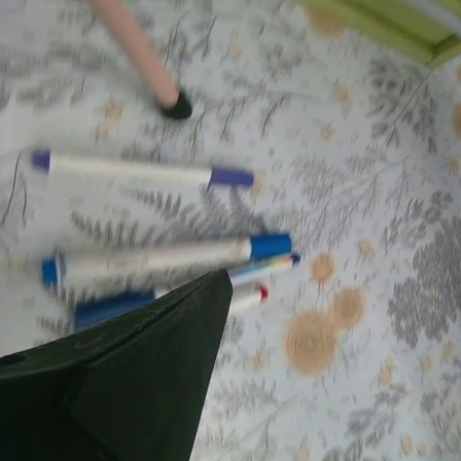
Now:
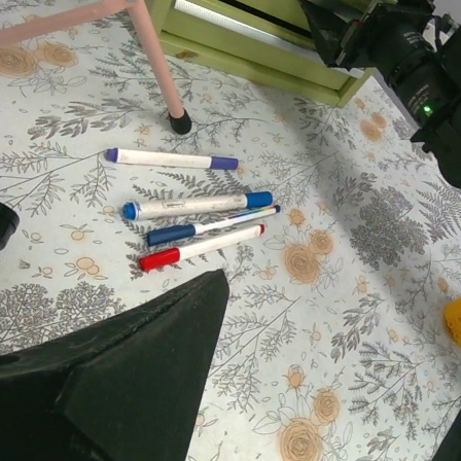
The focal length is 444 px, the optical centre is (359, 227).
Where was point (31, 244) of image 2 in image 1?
out of view
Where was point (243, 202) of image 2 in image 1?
[245, 250]
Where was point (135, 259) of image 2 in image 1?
hidden
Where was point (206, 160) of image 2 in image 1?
[202, 172]
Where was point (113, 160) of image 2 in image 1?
[45, 167]
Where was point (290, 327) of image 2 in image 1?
[269, 444]
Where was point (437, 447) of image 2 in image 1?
out of view
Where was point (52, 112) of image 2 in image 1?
out of view
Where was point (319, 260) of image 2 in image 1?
[337, 337]
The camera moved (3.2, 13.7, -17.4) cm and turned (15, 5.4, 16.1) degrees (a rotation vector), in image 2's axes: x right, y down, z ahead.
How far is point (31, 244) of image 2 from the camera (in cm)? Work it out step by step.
Same point in image 1: out of view, so can't triangulate
Depth by eye: about 31.8 cm
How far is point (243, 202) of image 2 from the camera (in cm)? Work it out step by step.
Same point in image 1: (245, 250)
Lens distortion: small
Without the rotation = (245, 250) rotated by (-15, -5.4, -16.1) degrees = (220, 413)
Disparity in y = 413 - 202 = 211 px
Pixels from centre = 413 - 227 = 186 px
Depth = (focal length * move down - pixels from centre * move ahead) / disparity = (444 * 13.7 - 186 * (-17.4)) / 211 = (6082.8 - (-3236.4)) / 211 = 9319.2 / 211 = 44.2 cm
